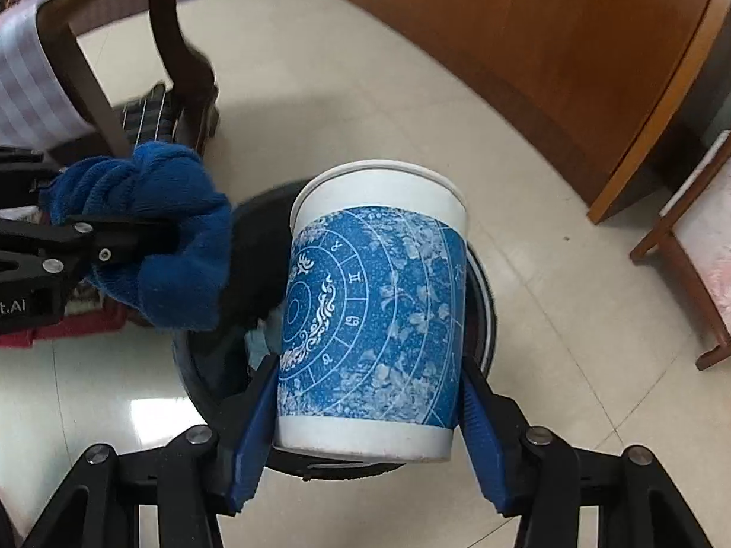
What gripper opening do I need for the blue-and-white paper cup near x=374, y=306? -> 0.053 meters
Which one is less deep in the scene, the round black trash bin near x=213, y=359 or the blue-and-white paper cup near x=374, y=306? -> the blue-and-white paper cup
